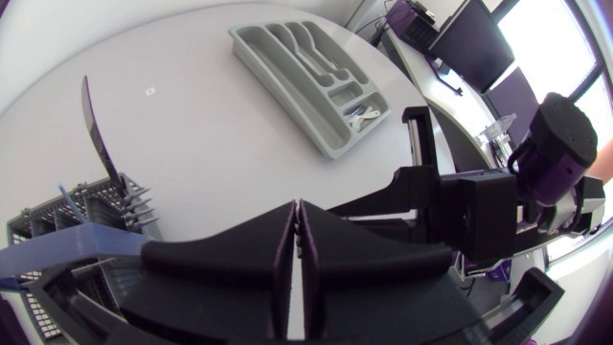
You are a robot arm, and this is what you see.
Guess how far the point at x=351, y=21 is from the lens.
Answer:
I'd estimate 754 mm.
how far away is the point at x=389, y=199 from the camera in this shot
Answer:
Roughly 136 mm from the viewpoint.
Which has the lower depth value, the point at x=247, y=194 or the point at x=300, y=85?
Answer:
Going with the point at x=247, y=194.
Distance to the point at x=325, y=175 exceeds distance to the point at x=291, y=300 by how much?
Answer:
The gap is 123 mm.
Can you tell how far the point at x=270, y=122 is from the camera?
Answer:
398 mm or so.
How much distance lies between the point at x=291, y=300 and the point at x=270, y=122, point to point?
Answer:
306 mm
